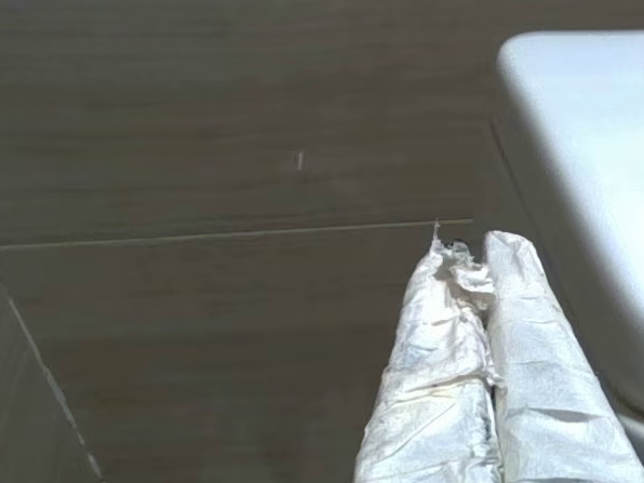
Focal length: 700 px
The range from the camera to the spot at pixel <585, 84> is 269 millimetres.
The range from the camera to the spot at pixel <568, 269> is 216 millimetres.
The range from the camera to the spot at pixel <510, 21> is 409 millimetres.
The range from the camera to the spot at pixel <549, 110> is 252 millimetres.
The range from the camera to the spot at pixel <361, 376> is 629 millimetres.
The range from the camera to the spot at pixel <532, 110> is 255 millimetres.
